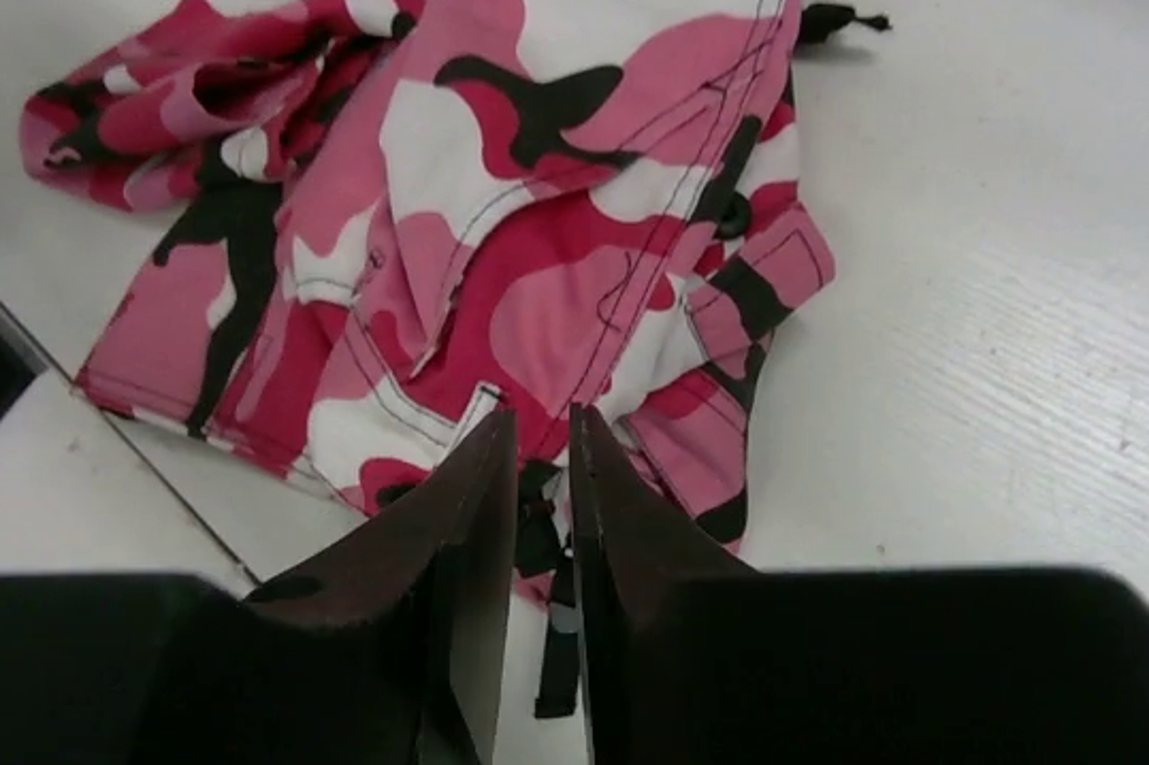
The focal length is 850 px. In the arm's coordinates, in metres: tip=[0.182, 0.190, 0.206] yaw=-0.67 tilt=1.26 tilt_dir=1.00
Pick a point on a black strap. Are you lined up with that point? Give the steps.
Black strap: pixel (557, 702)
Going straight down, the gripper lands at: (704, 538)
Offset right in the picture ≈ -0.052 m
Offset up in the picture ≈ -0.055 m
Picture right, in the arm's axes = (cos(yaw), sin(yaw)) = (cos(-0.67), sin(-0.67)) = (0.784, -0.621)
Picture up, in the arm's axes = (-sin(yaw), cos(yaw)) = (0.621, 0.784)
Move = offset right × picture right + offset up × picture up = -0.052 × (0.784, -0.621) + (-0.055) × (0.621, 0.784) = (-0.075, -0.011) m
New position = tip + move = (0.182, 0.190) + (-0.075, -0.011) = (0.107, 0.179) m
Distance to move = √((-0.075)² + (-0.011)²) = 0.076 m
Lined up (within 0.02 m)? 0.076 ≥ 0.02, so no
